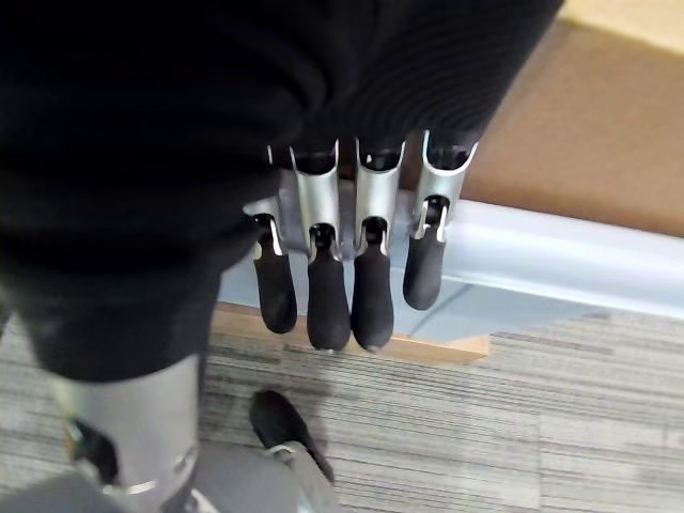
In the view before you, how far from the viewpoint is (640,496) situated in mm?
543

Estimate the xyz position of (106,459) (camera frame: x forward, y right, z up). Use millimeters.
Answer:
(63, -41, -35)

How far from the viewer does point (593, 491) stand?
543 mm

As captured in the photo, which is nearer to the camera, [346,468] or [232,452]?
[232,452]

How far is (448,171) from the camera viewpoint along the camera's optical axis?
100mm

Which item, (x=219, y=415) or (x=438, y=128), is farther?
(x=219, y=415)

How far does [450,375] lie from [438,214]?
0.564 m

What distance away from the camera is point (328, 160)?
3.87 inches

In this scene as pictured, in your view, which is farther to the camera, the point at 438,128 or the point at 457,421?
the point at 457,421

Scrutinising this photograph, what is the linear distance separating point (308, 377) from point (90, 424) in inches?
21.40

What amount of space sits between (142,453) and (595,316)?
0.832 meters

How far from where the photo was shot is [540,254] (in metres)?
0.127

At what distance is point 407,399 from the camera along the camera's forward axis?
0.583 m

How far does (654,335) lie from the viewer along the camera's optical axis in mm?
656

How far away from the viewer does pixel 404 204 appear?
126 mm

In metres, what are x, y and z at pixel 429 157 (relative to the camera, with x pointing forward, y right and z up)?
(0.099, 0.031, 0.034)

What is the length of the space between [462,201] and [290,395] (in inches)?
20.01
